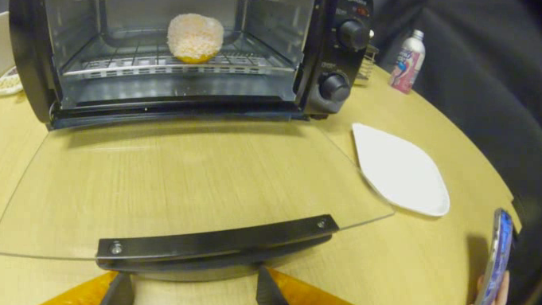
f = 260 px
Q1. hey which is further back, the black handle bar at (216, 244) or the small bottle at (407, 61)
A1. The small bottle.

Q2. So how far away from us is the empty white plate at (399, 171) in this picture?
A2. 30 centimetres.

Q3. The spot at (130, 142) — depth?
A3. 23 centimetres.

